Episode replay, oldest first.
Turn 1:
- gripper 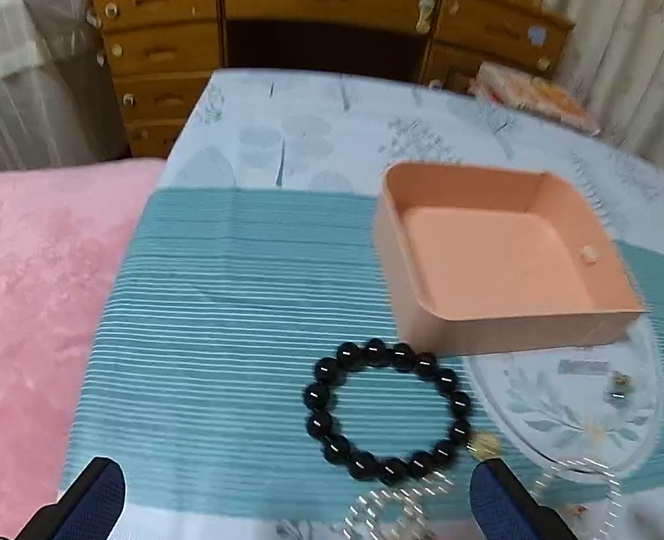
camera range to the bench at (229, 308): 24.6 cm
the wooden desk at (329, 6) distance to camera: 83.2 cm
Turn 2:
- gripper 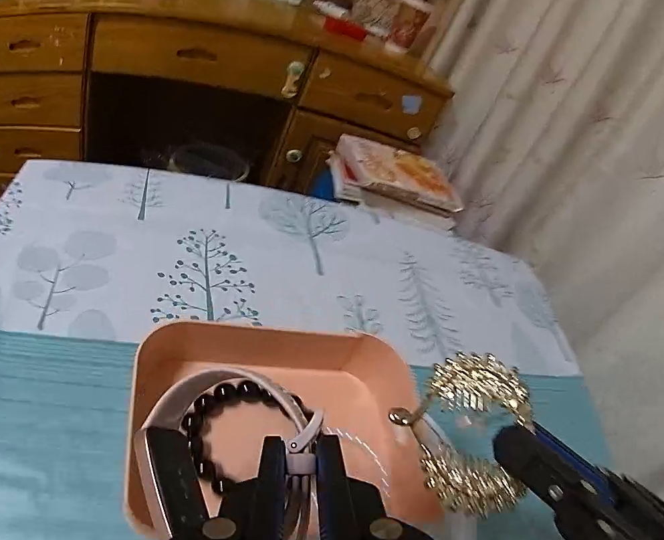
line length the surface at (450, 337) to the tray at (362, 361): 13.1 cm
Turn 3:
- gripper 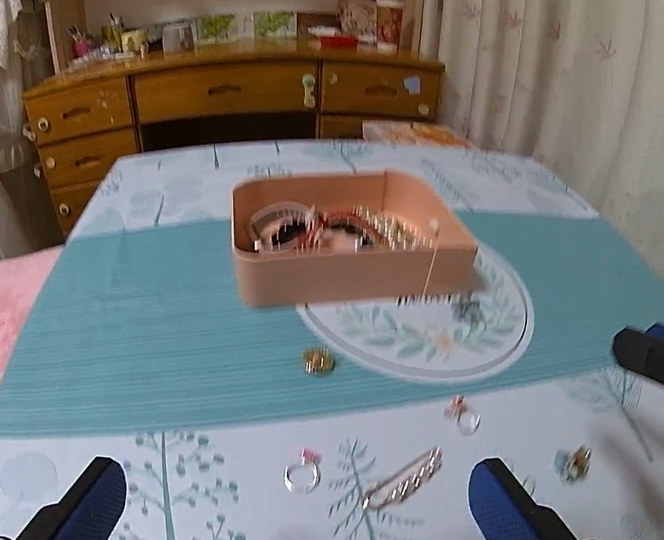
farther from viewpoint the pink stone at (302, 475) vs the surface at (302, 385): the surface at (302, 385)
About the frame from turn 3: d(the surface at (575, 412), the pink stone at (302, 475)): 19.2 cm
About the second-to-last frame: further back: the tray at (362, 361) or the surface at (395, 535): the tray at (362, 361)
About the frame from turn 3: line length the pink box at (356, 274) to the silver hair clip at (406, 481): 14.5 cm
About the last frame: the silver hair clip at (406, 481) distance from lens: 19.5 cm
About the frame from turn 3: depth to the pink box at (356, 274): 28.9 cm
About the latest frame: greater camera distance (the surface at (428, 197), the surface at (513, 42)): the surface at (513, 42)
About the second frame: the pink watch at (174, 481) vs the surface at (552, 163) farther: the surface at (552, 163)
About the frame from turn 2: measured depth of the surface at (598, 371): 46.5 cm
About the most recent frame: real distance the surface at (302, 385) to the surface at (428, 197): 21.2 cm
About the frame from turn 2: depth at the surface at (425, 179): 85.2 cm
